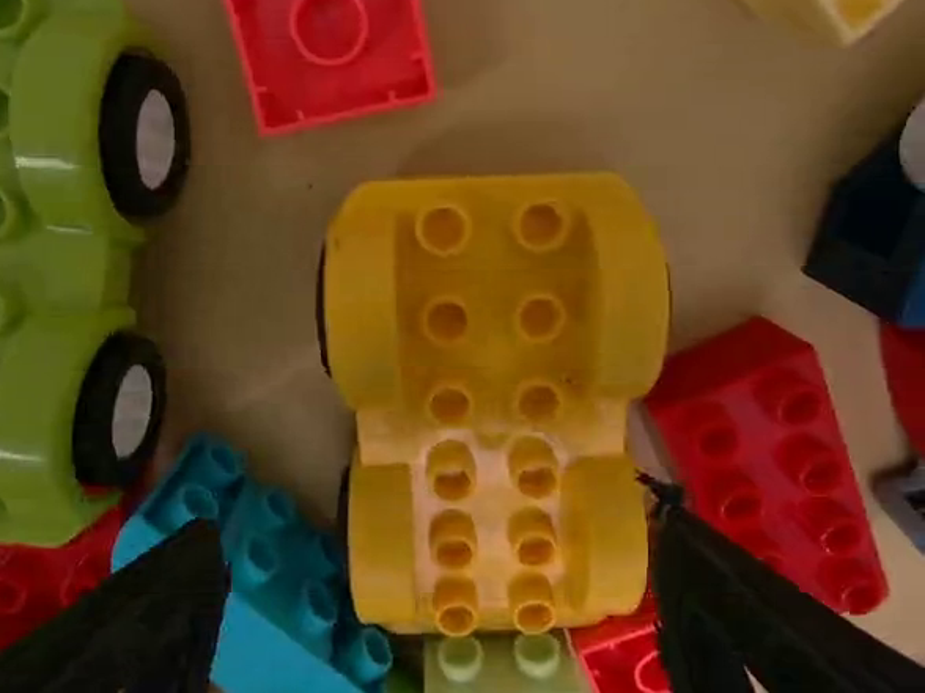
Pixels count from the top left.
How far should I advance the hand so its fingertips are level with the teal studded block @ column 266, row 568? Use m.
0.017 m more.
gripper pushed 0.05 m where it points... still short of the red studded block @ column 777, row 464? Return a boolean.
false
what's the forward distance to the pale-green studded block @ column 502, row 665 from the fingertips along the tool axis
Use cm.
Approximately 1.3 cm.
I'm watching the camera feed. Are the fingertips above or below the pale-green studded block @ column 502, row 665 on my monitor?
The fingertips appear above the pale-green studded block @ column 502, row 665 in the picture.
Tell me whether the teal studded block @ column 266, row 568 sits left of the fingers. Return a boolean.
true
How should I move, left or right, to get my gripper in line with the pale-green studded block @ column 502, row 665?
Right.
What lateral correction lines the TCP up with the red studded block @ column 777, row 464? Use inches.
Maybe 2.7 in right.
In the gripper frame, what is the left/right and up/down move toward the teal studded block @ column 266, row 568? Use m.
To center the teal studded block @ column 266, row 568 on the tool axis, the gripper moves 0.034 m left and 0.024 m down.
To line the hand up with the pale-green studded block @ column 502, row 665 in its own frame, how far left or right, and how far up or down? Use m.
It's 0.014 m right and 0.048 m down in the gripper's frame.
